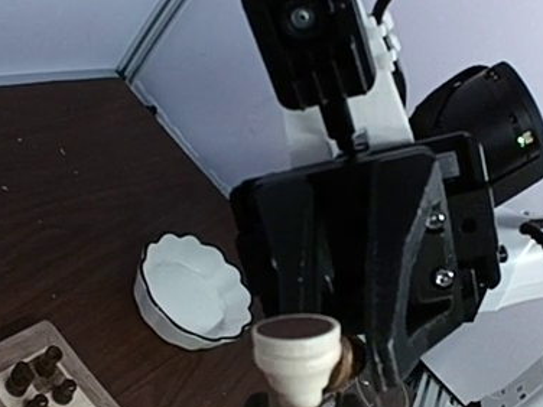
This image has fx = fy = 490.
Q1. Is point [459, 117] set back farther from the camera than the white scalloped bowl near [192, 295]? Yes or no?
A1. No

